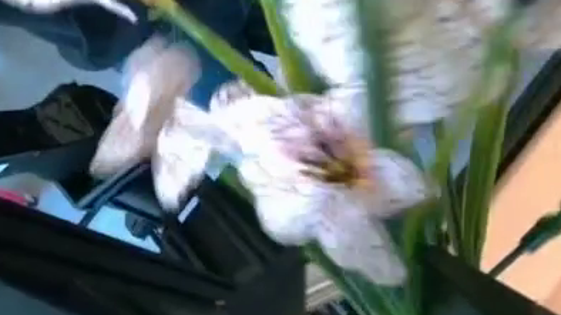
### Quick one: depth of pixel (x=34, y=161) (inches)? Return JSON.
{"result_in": 14.1}

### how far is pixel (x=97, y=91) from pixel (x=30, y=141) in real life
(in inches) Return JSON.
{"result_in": 3.2}

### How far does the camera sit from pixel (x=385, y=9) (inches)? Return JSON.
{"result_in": 3.4}

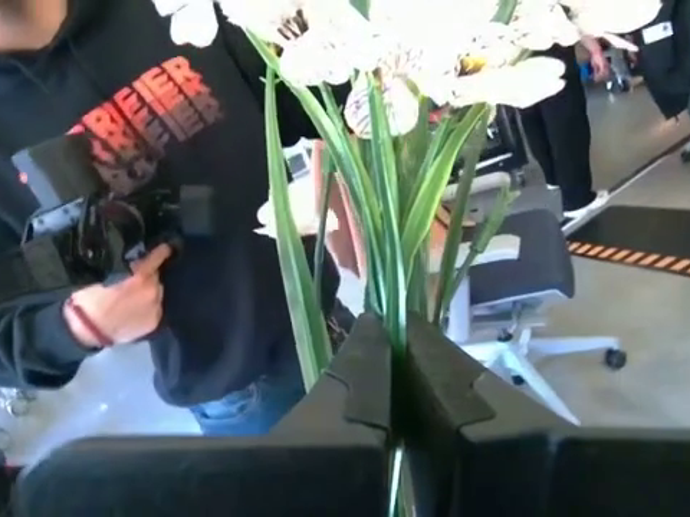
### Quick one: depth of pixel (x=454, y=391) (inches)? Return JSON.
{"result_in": 2.7}

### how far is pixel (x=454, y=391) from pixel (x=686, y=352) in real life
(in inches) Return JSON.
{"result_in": 77.9}

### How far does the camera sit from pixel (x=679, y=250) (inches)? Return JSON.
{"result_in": 86.0}

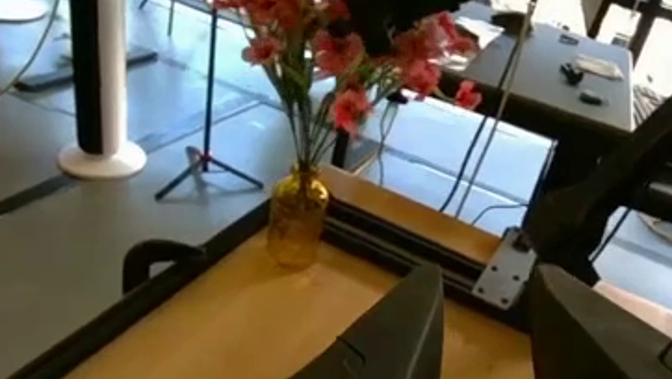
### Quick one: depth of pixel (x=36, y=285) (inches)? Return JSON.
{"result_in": 72.2}

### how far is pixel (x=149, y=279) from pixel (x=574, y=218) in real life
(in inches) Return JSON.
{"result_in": 18.9}

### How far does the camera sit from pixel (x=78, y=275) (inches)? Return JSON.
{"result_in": 74.1}

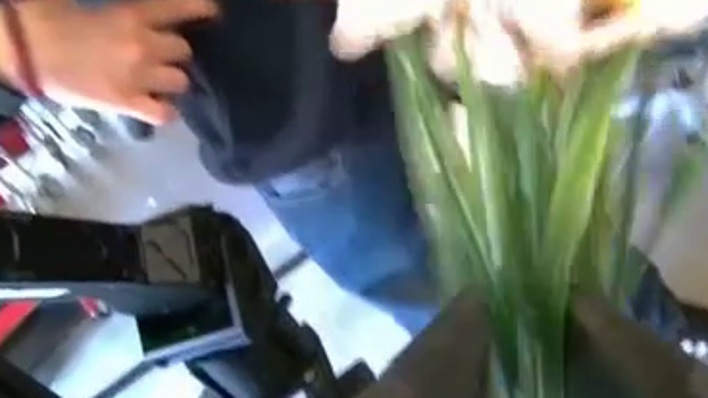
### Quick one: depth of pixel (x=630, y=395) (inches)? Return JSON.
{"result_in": 2.6}

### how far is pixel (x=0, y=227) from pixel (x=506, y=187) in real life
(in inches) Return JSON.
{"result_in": 11.0}

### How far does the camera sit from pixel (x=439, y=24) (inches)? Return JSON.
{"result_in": 4.1}

